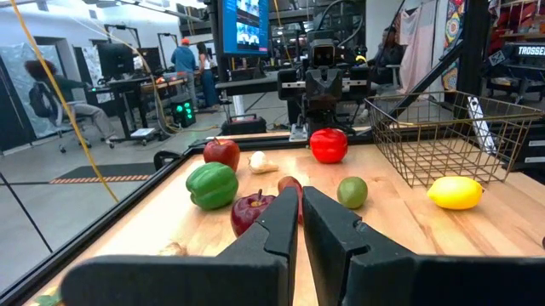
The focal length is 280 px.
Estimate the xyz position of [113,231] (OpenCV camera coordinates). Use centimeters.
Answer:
(-26.4, 12.5, 44.9)

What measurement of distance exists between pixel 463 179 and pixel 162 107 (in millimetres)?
4548

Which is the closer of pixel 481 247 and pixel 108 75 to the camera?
pixel 481 247

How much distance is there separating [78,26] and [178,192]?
18.749 feet

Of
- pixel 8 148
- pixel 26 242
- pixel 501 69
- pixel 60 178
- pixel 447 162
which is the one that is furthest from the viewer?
pixel 8 148

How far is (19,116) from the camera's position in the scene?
431.7 cm

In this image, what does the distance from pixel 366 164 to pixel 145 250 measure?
462 mm

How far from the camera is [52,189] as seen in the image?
2.802 meters

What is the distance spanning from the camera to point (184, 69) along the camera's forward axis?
4733mm

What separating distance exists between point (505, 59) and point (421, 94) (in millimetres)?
3691

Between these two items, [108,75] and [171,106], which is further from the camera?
[171,106]

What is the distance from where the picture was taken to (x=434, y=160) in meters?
0.606

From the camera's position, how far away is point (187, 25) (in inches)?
205.19

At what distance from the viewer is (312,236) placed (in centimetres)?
9.3

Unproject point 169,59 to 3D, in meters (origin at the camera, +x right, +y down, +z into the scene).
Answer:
(-1.943, -1.780, 5.095)

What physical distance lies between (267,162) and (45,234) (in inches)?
88.80

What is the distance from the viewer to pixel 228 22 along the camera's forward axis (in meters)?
1.459

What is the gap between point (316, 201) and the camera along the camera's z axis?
0.091 m

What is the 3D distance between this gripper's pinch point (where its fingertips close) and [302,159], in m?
0.583

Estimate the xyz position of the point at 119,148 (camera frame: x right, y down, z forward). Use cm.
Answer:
(-222.1, -10.6, 393.2)

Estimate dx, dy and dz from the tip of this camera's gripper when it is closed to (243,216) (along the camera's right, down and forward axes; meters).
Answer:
(-0.047, 0.054, 0.223)

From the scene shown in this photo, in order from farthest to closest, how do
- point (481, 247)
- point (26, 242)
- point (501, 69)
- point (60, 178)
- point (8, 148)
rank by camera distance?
point (8, 148) → point (501, 69) → point (60, 178) → point (26, 242) → point (481, 247)

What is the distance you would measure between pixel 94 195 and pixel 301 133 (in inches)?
99.95

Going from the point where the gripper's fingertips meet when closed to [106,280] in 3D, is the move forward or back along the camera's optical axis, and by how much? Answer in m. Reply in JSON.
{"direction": "back", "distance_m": 0.073}

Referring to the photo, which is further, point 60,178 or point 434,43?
point 434,43

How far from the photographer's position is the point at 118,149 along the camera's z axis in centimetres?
389.1

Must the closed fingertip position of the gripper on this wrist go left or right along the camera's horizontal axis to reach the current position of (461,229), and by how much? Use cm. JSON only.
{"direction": "right", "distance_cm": 23.9}
